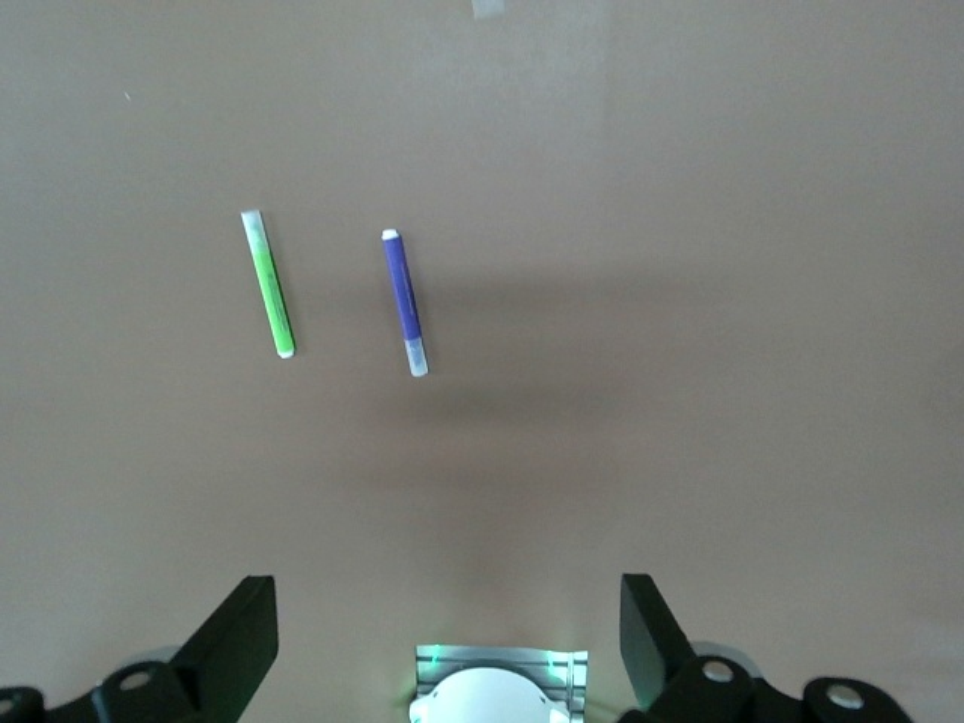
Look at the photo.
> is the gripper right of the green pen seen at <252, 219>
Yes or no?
yes
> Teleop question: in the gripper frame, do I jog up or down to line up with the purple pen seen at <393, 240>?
up
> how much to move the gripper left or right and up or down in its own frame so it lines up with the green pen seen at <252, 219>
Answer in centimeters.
left 19.3 centimeters / up 16.1 centimeters
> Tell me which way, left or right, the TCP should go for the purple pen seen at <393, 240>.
left
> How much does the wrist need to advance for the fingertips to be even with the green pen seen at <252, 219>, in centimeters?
35.3 centimeters
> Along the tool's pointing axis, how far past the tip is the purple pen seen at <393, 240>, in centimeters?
35.2 centimeters
